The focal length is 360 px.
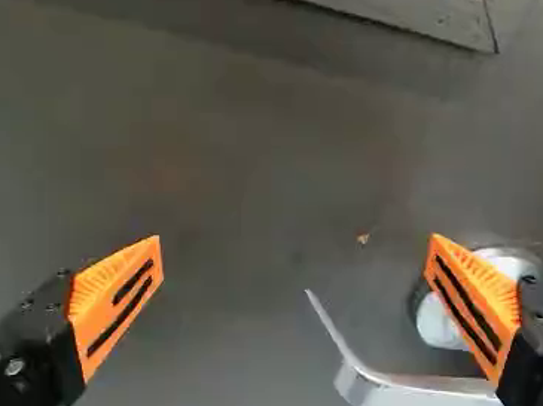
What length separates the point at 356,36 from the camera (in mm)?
150

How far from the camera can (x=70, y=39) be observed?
0.150 m

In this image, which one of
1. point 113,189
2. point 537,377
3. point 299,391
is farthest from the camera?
point 299,391

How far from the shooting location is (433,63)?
6.17 inches

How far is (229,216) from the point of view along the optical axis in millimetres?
199

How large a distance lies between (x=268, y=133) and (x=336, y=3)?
0.217 feet

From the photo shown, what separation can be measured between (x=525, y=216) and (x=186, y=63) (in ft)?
0.674

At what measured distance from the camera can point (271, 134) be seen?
0.173 meters

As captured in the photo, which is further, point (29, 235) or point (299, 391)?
point (299, 391)

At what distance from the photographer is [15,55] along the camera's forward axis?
6.01 inches

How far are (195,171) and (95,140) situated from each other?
50 millimetres

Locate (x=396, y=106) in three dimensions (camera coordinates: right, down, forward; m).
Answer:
(0.061, -0.048, 0.167)

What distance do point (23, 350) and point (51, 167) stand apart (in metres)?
0.099

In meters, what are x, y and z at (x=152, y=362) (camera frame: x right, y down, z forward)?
(-0.081, 0.108, 0.259)

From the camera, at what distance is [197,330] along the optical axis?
244 millimetres

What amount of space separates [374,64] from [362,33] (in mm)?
15

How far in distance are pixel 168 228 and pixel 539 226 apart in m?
0.216

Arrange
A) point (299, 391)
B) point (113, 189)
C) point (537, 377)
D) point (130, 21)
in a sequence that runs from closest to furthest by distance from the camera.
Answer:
point (537, 377), point (130, 21), point (113, 189), point (299, 391)

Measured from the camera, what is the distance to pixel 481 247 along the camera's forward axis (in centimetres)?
21.3

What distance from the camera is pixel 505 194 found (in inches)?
7.63

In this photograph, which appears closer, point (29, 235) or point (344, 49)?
point (344, 49)

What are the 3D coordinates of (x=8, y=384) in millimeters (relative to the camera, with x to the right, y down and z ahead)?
(-73, 50, 106)

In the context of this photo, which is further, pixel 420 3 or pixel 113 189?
pixel 113 189
